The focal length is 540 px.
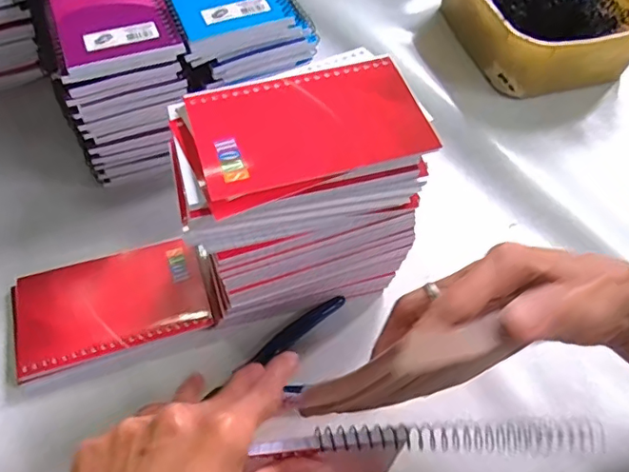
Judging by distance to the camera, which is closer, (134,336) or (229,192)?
(229,192)

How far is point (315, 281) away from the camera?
1.180 ft

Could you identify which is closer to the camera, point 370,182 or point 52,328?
point 370,182

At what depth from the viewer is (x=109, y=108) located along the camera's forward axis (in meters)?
0.401

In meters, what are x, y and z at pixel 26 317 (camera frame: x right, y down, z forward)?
(-0.205, 0.058, 0.380)

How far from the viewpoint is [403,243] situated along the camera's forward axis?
0.366m

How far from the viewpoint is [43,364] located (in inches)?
14.17

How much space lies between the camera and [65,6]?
15.91 inches

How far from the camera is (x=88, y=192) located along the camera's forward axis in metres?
0.456

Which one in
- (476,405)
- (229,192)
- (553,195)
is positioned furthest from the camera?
(553,195)

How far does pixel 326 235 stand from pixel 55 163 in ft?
0.930

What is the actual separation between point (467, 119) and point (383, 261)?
0.205 meters

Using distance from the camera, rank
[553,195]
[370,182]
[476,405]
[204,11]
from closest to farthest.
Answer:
[370,182] < [476,405] < [204,11] < [553,195]

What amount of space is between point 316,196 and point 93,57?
7.71 inches

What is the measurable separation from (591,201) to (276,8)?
302 millimetres

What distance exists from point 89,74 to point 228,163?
15.8cm

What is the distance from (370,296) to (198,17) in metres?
0.244

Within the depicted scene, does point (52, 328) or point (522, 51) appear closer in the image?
point (52, 328)

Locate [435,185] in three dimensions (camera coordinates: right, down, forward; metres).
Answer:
(0.107, -0.045, 0.477)

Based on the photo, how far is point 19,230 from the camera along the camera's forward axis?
1.441ft

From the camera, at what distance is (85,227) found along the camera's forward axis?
0.441 meters

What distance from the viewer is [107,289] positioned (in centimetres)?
39.3

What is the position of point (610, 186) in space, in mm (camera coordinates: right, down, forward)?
(253, -42, 463)
